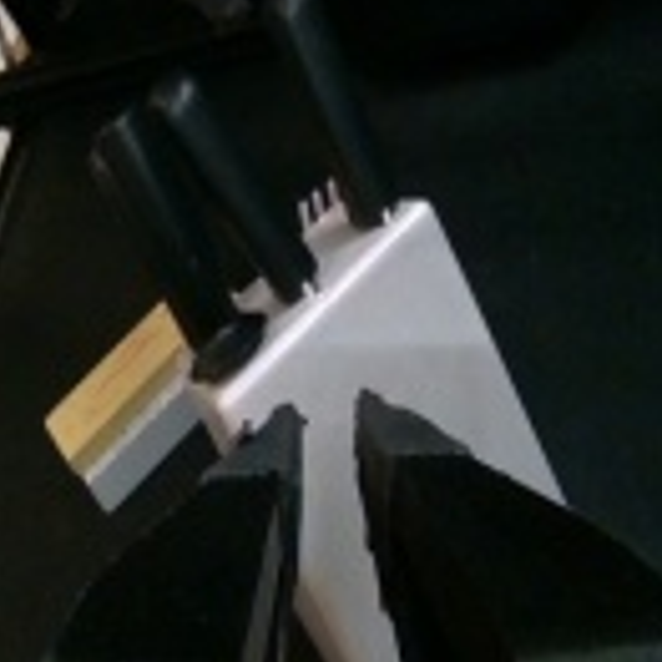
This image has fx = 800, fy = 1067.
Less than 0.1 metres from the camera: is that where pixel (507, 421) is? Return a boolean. False
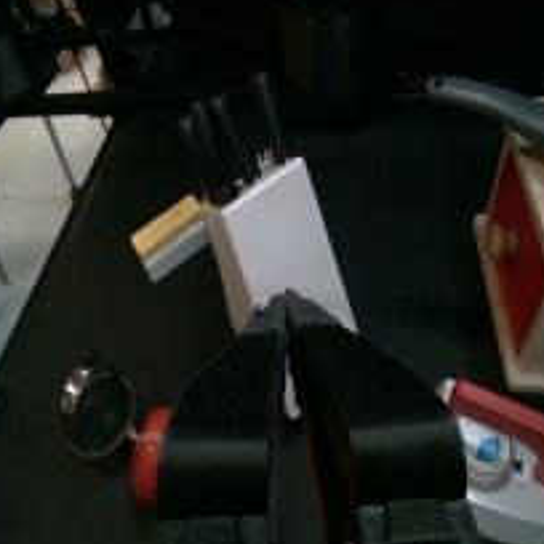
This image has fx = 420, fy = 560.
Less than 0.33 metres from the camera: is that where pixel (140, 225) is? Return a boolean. False
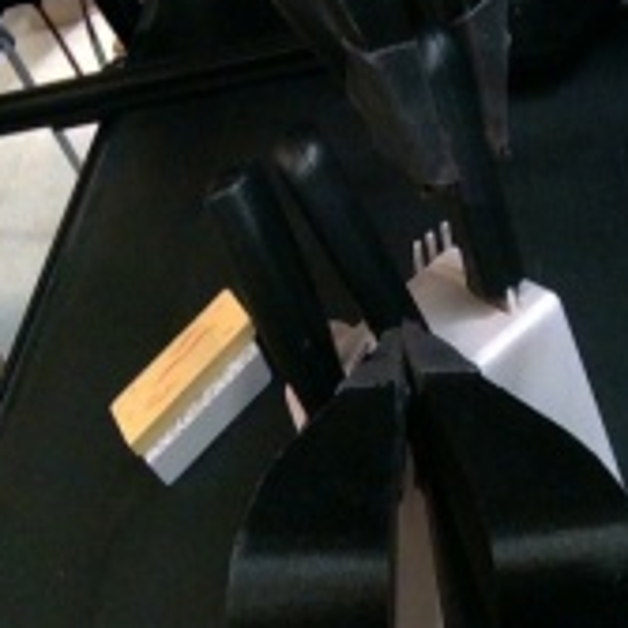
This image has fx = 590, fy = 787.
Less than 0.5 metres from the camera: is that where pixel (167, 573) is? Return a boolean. True
